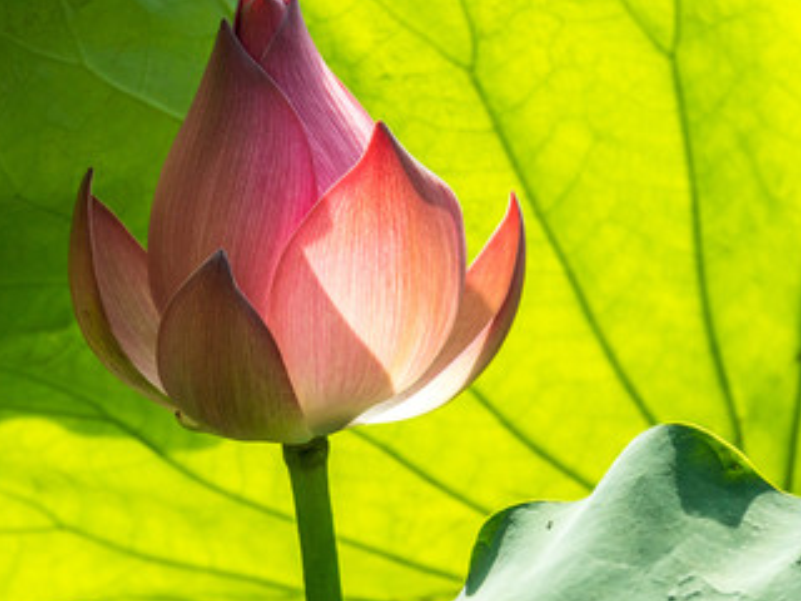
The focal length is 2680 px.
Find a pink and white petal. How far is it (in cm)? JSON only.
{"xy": [369, 286], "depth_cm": 65.1}
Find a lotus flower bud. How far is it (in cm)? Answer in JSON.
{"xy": [291, 256], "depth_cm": 64.7}
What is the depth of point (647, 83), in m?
0.826
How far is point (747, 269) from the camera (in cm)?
82.8
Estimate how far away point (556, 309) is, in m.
0.846
